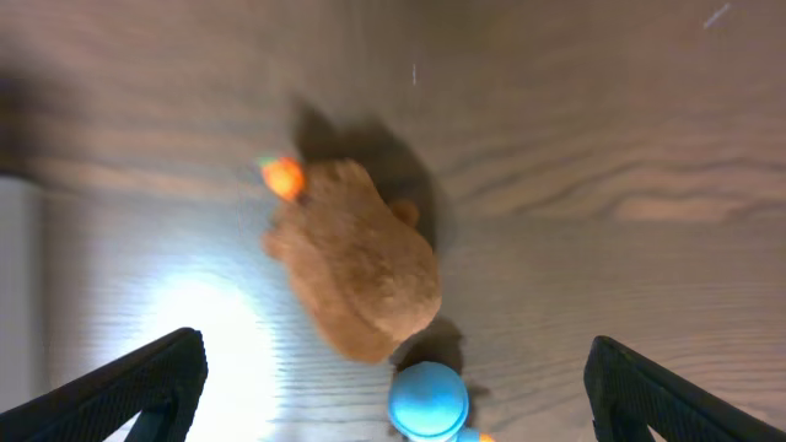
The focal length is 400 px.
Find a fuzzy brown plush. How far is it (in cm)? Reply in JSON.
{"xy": [353, 252], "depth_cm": 19.7}
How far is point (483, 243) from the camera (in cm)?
28.6
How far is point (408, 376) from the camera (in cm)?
27.2
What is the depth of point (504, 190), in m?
0.281
